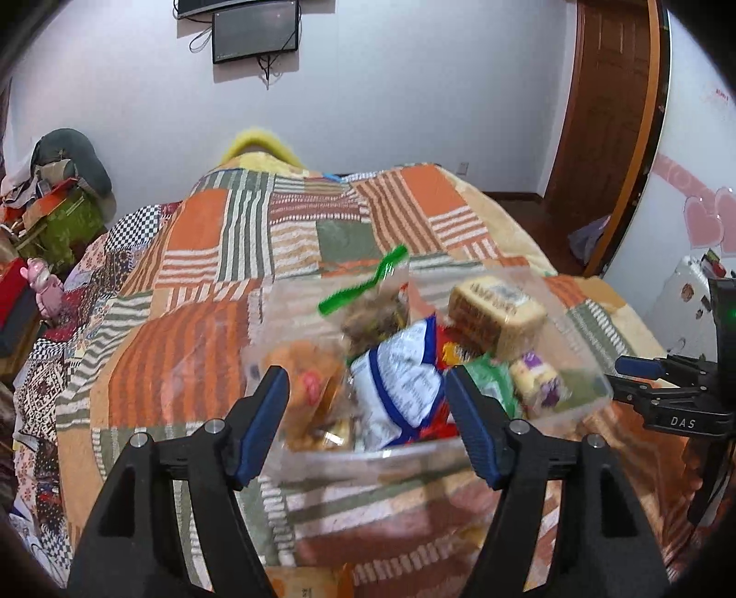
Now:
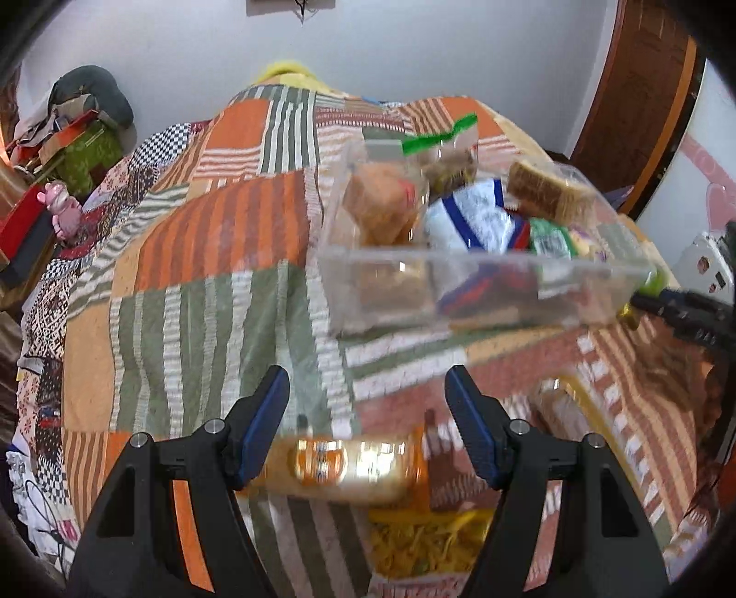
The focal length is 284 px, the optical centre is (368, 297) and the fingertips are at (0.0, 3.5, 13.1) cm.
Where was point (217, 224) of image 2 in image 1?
[169, 366]
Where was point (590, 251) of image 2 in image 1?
[535, 386]
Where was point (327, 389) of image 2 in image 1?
[273, 527]
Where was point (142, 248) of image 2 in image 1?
[110, 381]
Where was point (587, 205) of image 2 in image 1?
[535, 333]
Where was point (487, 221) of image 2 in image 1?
[408, 386]
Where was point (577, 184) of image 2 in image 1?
[522, 310]
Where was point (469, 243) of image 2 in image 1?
[390, 412]
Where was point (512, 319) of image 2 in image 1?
[443, 464]
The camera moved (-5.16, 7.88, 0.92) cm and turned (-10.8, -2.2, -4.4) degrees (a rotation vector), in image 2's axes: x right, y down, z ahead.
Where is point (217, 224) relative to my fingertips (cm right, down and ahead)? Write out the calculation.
Match in image 1: (169, 366)
Lens distortion: too large to triangulate
Depth by eye ≈ 22.8 cm
Right of the camera ≈ -14.0 cm
Down from the camera ≈ -6.8 cm
From the fingertips = (right, down, depth) − fingertips = (-14.0, -6.8, 22.8) − (0.0, 3.5, 13.1) = (-14.0, -10.3, 9.7) cm
Between the fingers? no
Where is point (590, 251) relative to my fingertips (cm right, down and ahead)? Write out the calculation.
Match in image 1: (535, 386)
Lens distortion: too large to triangulate
Depth by eye ≈ 17.6 cm
Right of the camera ≈ 18.1 cm
Down from the camera ≈ -3.7 cm
From the fingertips = (right, down, depth) − fingertips = (18.1, -3.7, 17.6) − (0.0, 3.5, 13.1) = (18.1, -7.2, 4.5) cm
Between the fingers? no
